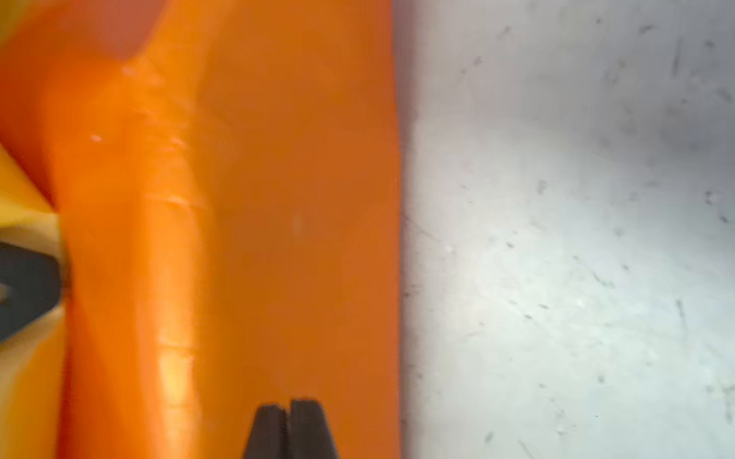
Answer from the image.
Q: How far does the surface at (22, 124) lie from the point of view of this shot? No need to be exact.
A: About 6 inches.
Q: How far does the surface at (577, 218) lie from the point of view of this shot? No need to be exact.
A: About 6 inches.
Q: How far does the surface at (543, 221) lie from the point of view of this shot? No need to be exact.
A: About 6 inches.
